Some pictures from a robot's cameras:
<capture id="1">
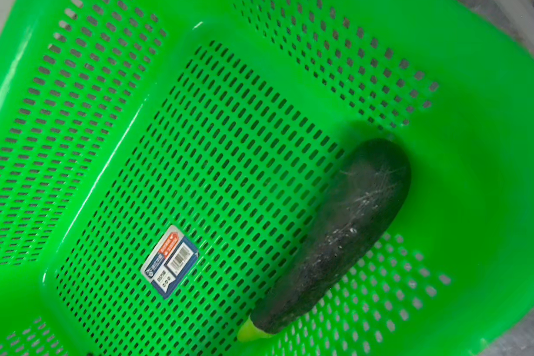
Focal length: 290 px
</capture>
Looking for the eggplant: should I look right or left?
right
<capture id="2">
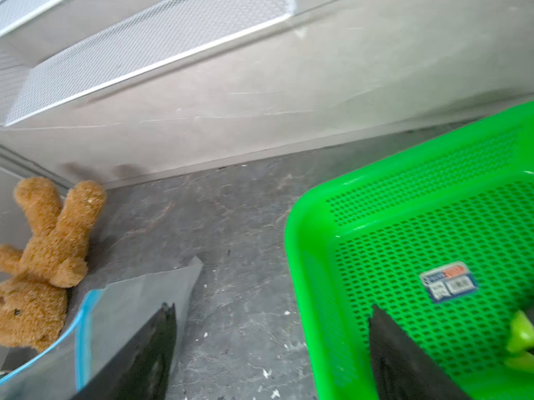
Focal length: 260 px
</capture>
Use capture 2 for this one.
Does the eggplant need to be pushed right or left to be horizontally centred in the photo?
left
